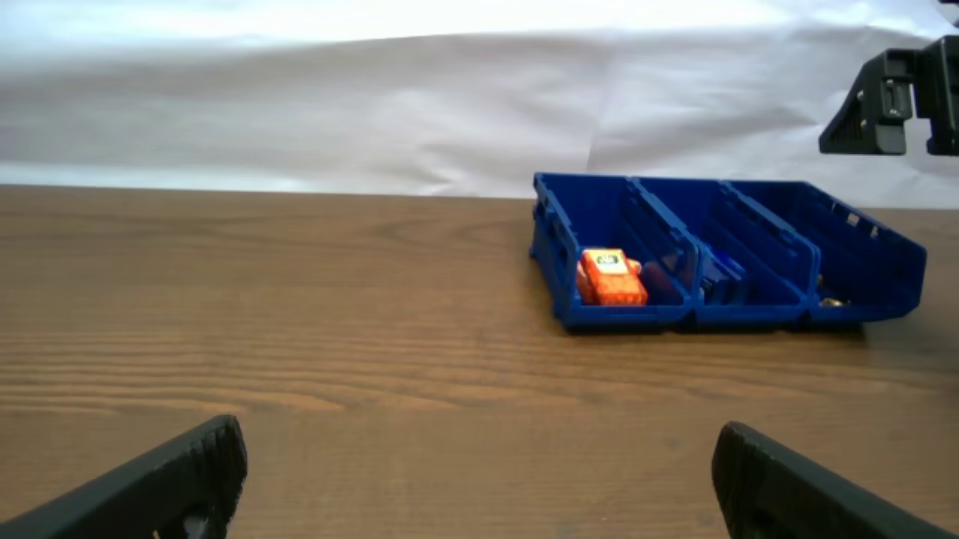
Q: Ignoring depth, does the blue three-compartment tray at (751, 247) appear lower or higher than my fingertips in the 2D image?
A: In the 2D image, the blue three-compartment tray at (751, 247) appears higher than the fingertips.
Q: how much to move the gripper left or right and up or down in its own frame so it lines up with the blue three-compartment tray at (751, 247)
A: Move the gripper 23.7cm to the right and 10.5cm down.
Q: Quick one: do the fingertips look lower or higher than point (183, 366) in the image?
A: The fingertips are lower in the image.
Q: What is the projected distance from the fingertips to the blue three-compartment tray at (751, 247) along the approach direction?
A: That'd be 35.2cm.
